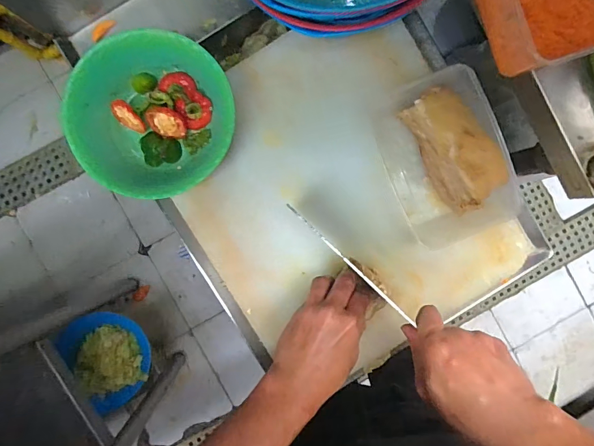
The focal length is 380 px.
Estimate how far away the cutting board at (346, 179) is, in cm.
45.8
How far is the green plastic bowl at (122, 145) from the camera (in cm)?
42.0
